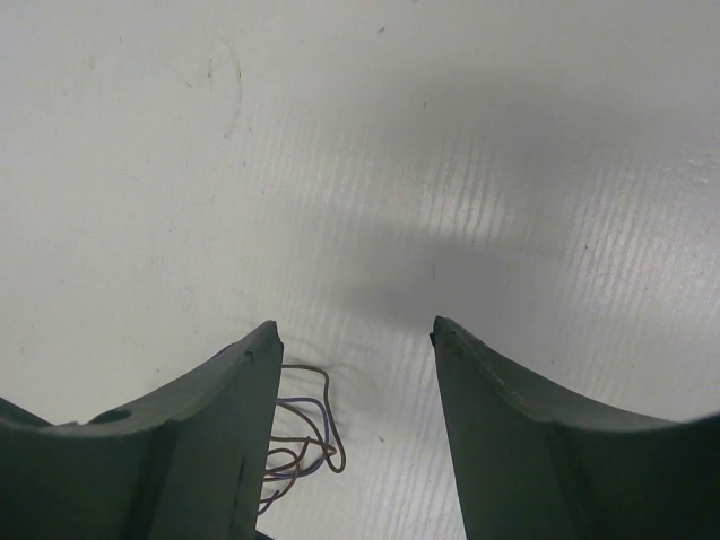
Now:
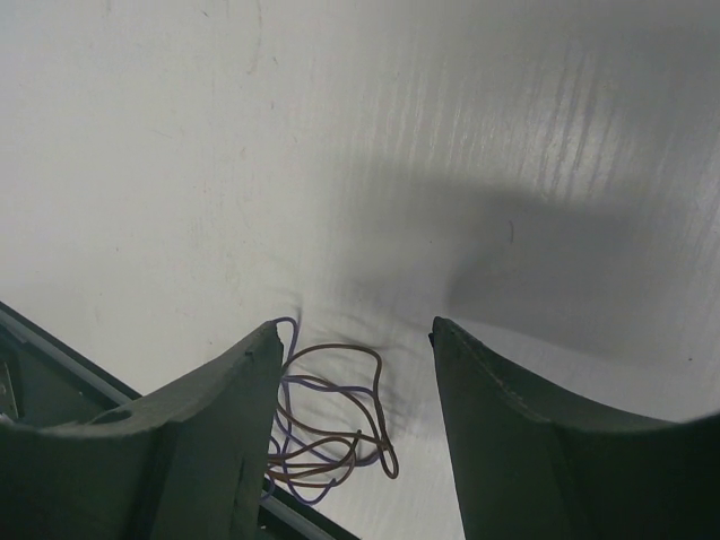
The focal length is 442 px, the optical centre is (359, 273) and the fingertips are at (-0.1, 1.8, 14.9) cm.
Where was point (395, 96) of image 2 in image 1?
[349, 167]
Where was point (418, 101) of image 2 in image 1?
[367, 172]
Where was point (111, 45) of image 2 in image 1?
[87, 97]
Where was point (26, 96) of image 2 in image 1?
out of view
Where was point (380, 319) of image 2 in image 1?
[327, 342]
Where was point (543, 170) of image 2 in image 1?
[455, 228]
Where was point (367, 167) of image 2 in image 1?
[324, 219]
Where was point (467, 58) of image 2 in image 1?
[403, 145]
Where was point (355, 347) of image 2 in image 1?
[304, 367]
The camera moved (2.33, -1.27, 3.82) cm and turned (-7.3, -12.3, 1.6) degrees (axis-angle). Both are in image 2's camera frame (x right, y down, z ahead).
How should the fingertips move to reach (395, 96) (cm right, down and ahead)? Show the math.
In image 1: (349, 167)
Lens distortion: small
Without the rotation = (349, 167) rotated by (7.3, 12.3, -1.6) degrees = (443, 101)
Parallax in x = 443 - 395 = 48 px
Pixels from centre = 443 - 359 = 84 px
Depth = (focal length × move right - pixels from centre × move ahead) / parallax = (442 × 2.33 - 84 × 3.82) / 48 = (1029.86 - 320.88) / 48 = 708.98 / 48 = 14.8 cm
Right of the camera = (x - centre x) × depth / focal length = (395 - 359) × 14.8 / 442 = 1.2 cm
Down from the camera = (y - centre y) × depth / focal length = (96 - 273) × 14.8 / 442 = -5.9 cm
Offset = (right, down, depth) - fingertips = (1.2, -5.9, 14.8) - (-0.1, 1.8, 14.9) = (1.3, -7.7, -0.1) cm
Between the fingers? no
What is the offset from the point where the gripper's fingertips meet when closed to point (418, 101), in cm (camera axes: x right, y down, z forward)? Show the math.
In image 1: (367, 172)
Lens distortion: small
Without the rotation = (367, 172) rotated by (7.3, 12.3, -1.6) degrees = (462, 105)
Parallax in x = 462 - 418 = 44 px
Pixels from centre = 462 - 359 = 103 px
Depth = (focal length × move right - pixels from centre × move ahead) / parallax = (442 × 2.33 - 103 × 3.82) / 44 = (1029.86 - 393.46) / 44 = 636.4 / 44 = 14.5 cm
Right of the camera = (x - centre x) × depth / focal length = (418 - 359) × 14.5 / 442 = 1.9 cm
Down from the camera = (y - centre y) × depth / focal length = (101 - 273) × 14.5 / 442 = -5.6 cm
Offset = (right, down, depth) - fingertips = (1.9, -5.6, 14.5) - (-0.1, 1.8, 14.9) = (2.0, -7.4, -0.4) cm
Between the fingers? no
